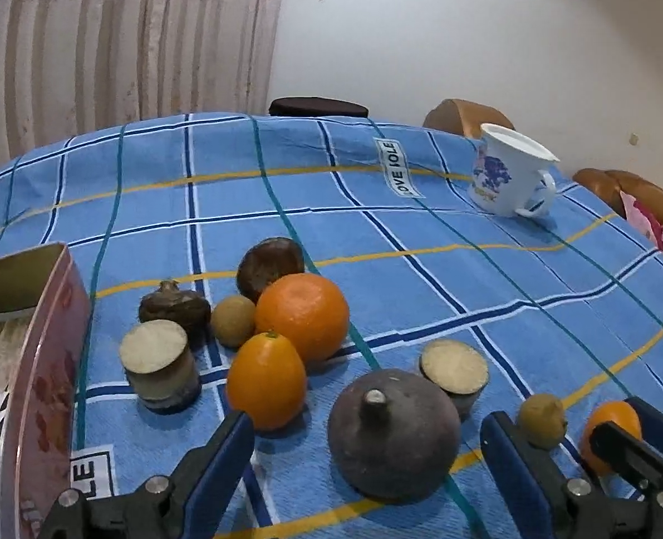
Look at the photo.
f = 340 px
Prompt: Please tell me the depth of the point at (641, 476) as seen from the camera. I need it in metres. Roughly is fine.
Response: 0.07

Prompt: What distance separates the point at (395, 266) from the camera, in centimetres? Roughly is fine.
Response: 25

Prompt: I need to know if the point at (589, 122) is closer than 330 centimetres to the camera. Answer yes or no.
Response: yes

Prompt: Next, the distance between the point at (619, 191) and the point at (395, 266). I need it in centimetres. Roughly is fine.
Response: 254

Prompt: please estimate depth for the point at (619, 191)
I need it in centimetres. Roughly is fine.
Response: 175

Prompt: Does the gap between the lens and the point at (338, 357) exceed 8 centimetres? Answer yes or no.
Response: yes

